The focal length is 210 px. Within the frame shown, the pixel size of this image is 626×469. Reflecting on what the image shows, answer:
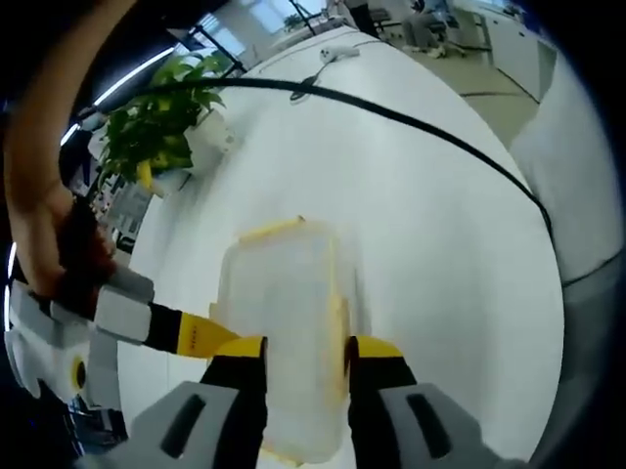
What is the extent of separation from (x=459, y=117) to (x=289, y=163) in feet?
0.880

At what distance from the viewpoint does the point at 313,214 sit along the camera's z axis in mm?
240

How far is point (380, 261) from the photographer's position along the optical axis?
0.180 m

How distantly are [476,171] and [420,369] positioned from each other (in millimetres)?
202

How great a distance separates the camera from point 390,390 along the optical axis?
5.8 centimetres

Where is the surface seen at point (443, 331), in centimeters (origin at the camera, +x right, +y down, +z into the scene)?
(10.7, 7.2, 12.9)

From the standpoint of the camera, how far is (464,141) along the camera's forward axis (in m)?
0.173

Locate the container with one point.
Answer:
[284,332]

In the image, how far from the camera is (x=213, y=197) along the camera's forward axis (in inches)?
15.44

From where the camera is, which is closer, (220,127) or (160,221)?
(220,127)

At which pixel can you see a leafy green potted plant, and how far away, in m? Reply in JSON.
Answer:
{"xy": [161, 122], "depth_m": 0.290}

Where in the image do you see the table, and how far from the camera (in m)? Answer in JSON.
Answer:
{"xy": [430, 225], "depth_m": 0.167}

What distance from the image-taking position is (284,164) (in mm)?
311

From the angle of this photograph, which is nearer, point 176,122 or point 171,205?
point 176,122

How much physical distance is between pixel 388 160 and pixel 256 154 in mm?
263

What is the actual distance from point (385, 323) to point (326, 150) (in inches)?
9.33

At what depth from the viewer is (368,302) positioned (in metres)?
0.171

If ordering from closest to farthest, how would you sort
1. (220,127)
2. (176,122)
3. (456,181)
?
1. (456,181)
2. (176,122)
3. (220,127)

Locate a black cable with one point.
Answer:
[391, 112]

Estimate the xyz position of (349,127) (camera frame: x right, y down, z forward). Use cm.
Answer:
(6.0, -17.4, 27.5)

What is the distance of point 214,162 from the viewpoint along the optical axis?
46.2 cm
